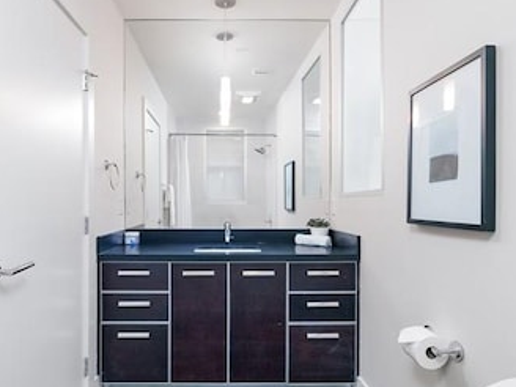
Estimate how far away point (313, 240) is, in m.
2.637
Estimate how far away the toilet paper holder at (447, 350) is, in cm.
125.9
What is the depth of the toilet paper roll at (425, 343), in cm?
131.5
